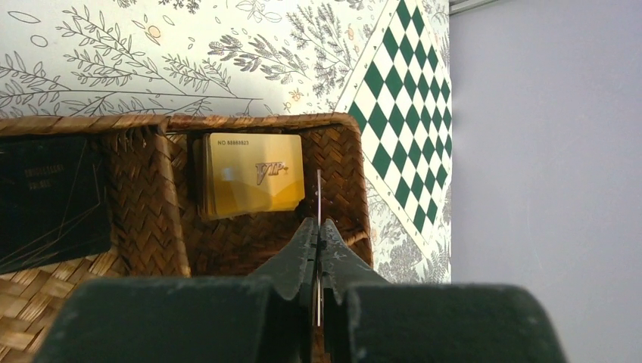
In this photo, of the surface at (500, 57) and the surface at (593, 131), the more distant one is the surface at (500, 57).
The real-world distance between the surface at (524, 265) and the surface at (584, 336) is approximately 0.14 metres.
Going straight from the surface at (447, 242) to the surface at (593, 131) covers 0.30 metres.
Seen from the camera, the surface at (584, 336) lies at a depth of 0.54 metres.
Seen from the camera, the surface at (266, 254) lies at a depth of 0.23 metres.
